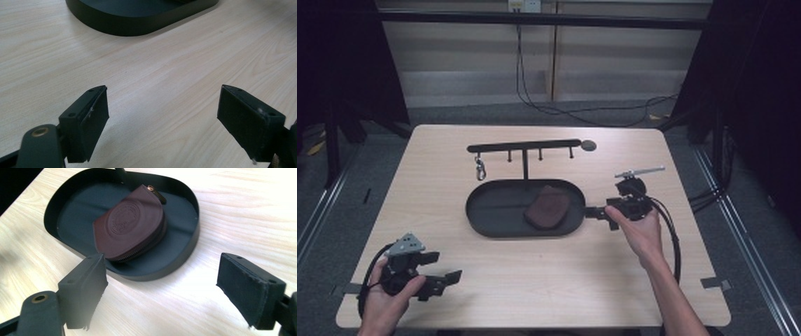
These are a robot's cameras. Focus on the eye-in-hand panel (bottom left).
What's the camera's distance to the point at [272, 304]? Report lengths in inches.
Depth: 2.6 in.

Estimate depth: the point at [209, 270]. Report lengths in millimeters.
It's 175 mm away.

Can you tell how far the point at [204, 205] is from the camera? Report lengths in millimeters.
It's roughly 212 mm from the lens.

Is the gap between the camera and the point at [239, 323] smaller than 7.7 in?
Yes.

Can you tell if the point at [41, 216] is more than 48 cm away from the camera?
No.

